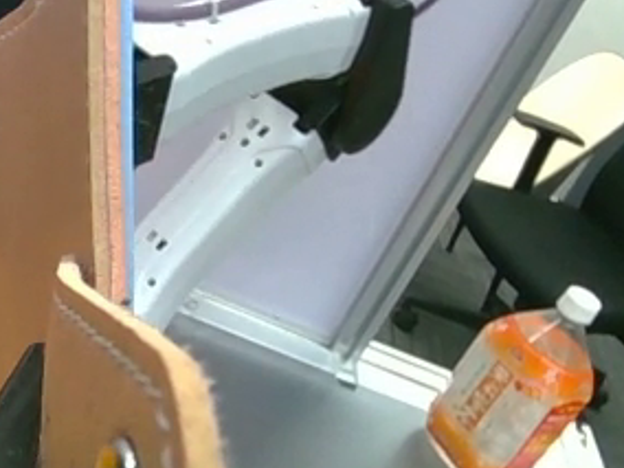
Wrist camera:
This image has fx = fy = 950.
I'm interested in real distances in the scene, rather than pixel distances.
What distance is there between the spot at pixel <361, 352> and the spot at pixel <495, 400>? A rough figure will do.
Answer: 17 centimetres.
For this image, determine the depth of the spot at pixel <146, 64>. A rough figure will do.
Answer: 47 centimetres.
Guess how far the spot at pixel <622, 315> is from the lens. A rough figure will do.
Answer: 235 centimetres.
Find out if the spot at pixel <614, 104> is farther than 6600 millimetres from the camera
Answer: No.
